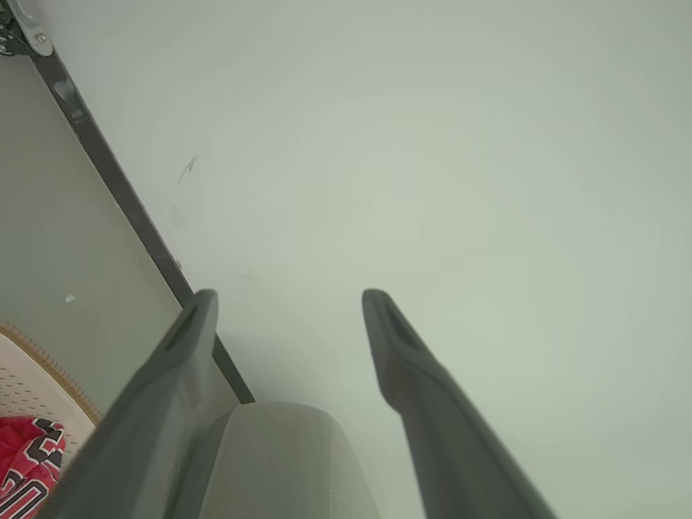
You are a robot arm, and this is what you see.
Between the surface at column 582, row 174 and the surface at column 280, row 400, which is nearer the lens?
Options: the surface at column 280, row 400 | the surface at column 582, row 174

the surface at column 582, row 174

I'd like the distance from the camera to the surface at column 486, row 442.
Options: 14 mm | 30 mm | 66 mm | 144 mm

66 mm

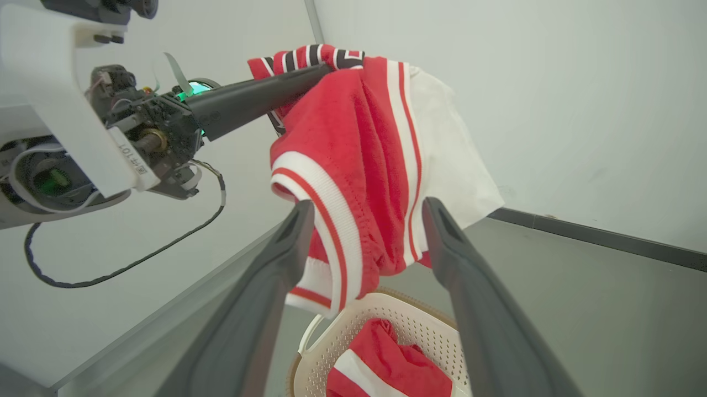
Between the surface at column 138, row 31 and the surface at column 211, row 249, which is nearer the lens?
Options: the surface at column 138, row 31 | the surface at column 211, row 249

the surface at column 138, row 31

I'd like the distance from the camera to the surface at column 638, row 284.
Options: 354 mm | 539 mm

539 mm

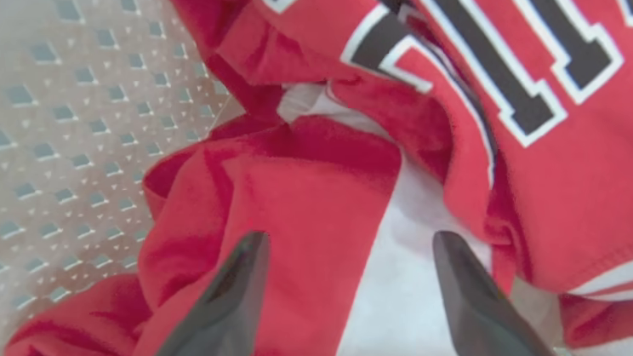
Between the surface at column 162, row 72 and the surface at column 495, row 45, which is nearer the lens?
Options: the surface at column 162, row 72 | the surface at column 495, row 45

the surface at column 495, row 45

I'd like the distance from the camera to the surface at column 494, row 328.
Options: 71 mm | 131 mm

71 mm

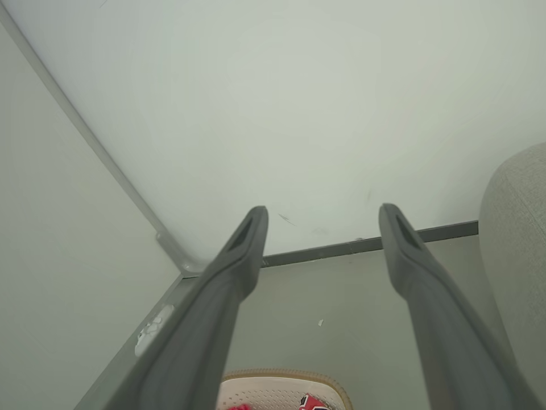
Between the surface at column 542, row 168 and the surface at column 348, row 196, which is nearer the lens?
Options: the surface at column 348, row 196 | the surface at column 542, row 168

the surface at column 542, row 168

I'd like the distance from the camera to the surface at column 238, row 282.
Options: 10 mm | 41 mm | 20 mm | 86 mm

86 mm

